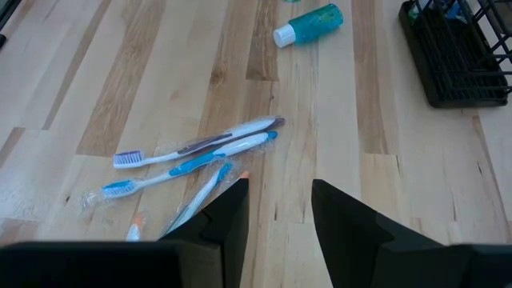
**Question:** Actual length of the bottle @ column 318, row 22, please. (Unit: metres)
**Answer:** 0.09

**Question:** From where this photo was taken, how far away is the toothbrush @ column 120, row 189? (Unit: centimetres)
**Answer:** 25

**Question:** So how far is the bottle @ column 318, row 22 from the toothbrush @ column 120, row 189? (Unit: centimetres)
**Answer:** 30

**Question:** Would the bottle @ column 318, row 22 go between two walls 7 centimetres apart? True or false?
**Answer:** True.

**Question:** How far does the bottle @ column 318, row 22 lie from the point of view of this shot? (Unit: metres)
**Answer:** 0.33

